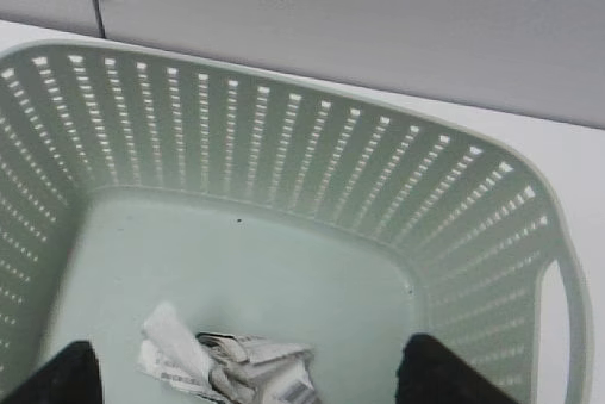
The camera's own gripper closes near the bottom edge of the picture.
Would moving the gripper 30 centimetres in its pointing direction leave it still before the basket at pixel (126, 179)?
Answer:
No.
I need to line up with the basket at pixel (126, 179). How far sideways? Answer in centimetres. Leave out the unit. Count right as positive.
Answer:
-5
